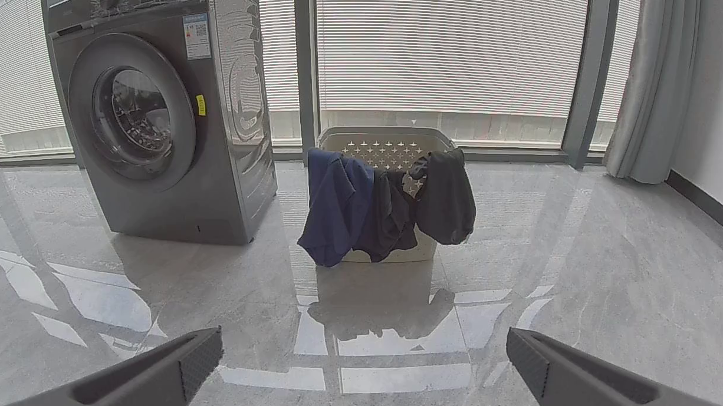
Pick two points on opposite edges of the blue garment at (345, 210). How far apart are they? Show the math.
True size ~ 14.5 cm
Edge pixels: (309, 206), (367, 213)
Size in pixels = sqrt((367 - 309)**2 + (213 - 206)**2) = 58 px
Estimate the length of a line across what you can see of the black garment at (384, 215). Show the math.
True size ~ 12.2 cm
Edge pixels: (368, 211), (414, 224)
Size in pixels = sqrt((414 - 368)**2 + (224 - 211)**2) = 48 px
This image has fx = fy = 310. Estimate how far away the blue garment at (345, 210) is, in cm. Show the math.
Depth = focal length * true size / size in pixels = 310 * 14.5 / 58 = 77.5 cm
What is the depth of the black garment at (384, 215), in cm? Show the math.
Depth = focal length * true size / size in pixels = 310 * 12.2 / 48 = 78.8 cm
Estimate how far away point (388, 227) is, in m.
0.753
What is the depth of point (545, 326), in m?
0.669
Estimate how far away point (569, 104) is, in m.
1.514
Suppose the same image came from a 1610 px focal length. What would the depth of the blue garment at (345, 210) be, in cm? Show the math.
Depth = focal length * true size / size in pixels = 1610 * 14.5 / 58 = 402.5 cm
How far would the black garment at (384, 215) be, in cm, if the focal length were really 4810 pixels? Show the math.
Depth = focal length * true size / size in pixels = 4810 * 12.2 / 48 = 1222.5 cm
